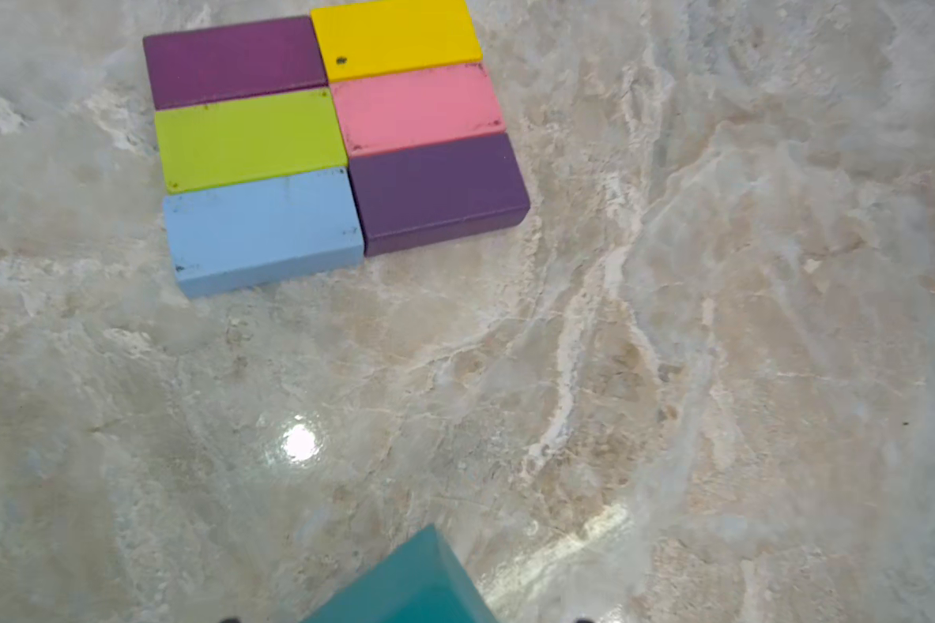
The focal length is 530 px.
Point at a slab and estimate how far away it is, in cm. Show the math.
Position in the image: (255, 232)
Edge pixels: (170, 248), (356, 213)
Apparent size = √((356 − 170)² + (248 − 213)²) = 189 px
True size ≈ 6.0 cm
Depth = focal length × true size / apparent size = 530 × 6.0 / 189 = 16.8 cm
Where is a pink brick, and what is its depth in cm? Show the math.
Position in the image: (397, 110)
Edge pixels: (339, 120), (495, 95)
Apparent size = √((495 − 339)² + (120 − 95)²) = 158 px
True size ≈ 5.9 cm
Depth = focal length × true size / apparent size = 530 × 5.9 / 158 = 19.8 cm
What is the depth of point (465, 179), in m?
0.187
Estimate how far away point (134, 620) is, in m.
0.152
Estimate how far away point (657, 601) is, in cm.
17.3
